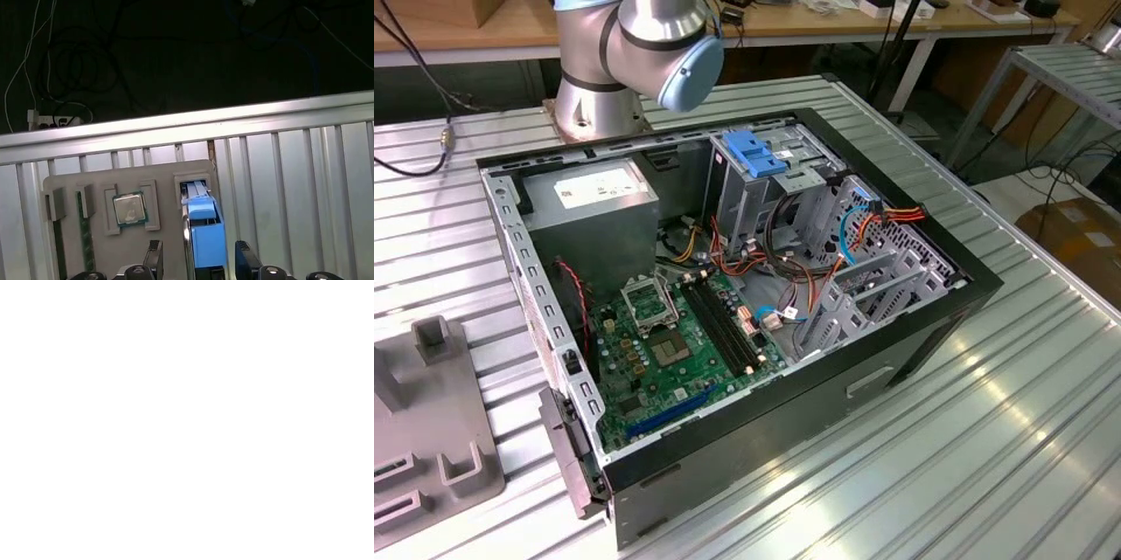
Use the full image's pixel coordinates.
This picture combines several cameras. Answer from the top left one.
depth from camera for the memory stick at (86, 241)
Options: 741 mm | 1183 mm | 464 mm | 291 mm
291 mm

Give the depth of the grey holder plate at (164, 179) relative to the camera.
Options: 471 mm | 312 mm | 206 mm | 713 mm
312 mm

Give an estimate of the distance between the disk at (204, 228) and the processor chip at (129, 208).
Options: 89 mm | 160 mm
160 mm

As seen in the photo, which lies farther from the camera: the disk at (204, 228) or the processor chip at (129, 208)?
Options: the disk | the processor chip
the processor chip

What distance is point (18, 235) from the camera at?
Options: 164 mm | 86 mm | 602 mm | 314 mm
314 mm

please estimate depth for point (345, 40)
Options: 566 mm | 1186 mm | 2486 mm | 5212 mm
1186 mm

What's the range from the camera to point (298, 241)?
Options: 631 mm | 1240 mm | 322 mm
322 mm

Work out how far point (102, 167) is from the camera's viewpoint.
Options: 318 mm | 561 mm
318 mm

